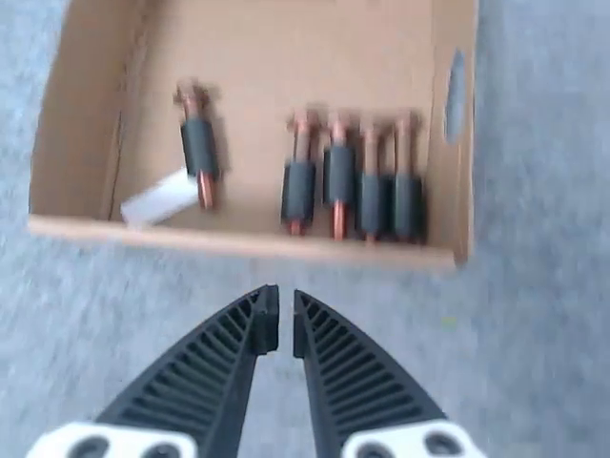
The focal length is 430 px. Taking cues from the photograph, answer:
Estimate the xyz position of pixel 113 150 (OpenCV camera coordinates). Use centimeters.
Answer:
(-11.7, -4.6, 25.3)

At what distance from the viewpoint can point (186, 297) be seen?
0.24 meters

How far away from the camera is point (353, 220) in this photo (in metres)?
0.24

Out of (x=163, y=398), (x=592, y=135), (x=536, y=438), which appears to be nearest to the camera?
(x=163, y=398)

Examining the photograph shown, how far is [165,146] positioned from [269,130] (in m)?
0.06

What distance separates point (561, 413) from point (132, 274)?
0.25 m

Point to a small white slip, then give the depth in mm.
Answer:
(157, 200), 250 mm

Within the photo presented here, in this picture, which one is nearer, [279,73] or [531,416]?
[531,416]

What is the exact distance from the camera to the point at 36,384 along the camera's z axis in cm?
24.0

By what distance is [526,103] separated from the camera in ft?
0.84

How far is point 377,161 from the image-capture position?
241 mm

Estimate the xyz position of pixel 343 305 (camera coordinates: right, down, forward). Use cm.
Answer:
(1.6, 4.3, 24.0)

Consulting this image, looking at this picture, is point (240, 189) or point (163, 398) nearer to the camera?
point (163, 398)

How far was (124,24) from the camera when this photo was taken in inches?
9.91

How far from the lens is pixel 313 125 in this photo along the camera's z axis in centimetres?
25.3

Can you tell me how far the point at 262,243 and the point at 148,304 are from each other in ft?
0.35

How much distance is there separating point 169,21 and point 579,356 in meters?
0.31

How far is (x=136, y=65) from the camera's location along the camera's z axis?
0.868 ft
